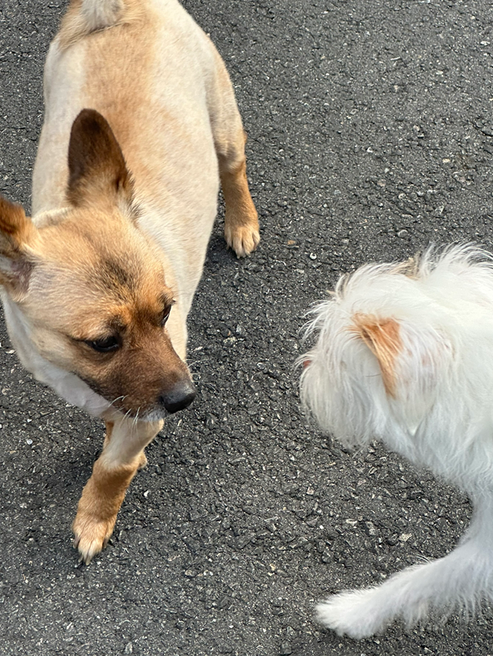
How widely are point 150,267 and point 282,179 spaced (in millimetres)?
2007

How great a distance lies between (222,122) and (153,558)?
207 cm

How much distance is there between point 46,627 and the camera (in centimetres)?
272

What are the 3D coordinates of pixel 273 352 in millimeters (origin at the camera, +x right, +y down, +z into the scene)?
(134, 126, 3495)

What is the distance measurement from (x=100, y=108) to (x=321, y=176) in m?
1.69

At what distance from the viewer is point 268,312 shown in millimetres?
3637

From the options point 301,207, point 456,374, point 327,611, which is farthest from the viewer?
point 301,207

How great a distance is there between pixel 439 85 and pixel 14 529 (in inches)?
143

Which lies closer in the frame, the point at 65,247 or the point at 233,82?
the point at 65,247

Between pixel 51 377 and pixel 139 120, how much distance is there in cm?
110

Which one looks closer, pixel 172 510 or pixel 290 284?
pixel 172 510

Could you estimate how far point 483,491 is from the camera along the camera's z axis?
6.79 feet

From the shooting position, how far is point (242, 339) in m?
3.54

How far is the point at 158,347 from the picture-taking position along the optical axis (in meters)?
2.30

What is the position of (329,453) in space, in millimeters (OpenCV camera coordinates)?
(378, 572, 3159)

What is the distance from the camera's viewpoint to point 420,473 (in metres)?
2.68

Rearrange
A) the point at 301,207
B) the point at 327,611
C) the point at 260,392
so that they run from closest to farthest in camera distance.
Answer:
the point at 327,611, the point at 260,392, the point at 301,207

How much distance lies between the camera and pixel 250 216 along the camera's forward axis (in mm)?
3812

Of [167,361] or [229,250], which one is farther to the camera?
[229,250]

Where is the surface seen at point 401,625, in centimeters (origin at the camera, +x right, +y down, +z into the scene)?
(61, 117, 273)

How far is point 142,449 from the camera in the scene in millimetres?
2770

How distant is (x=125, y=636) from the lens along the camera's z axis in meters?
2.71

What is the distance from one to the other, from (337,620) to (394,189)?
2425 millimetres
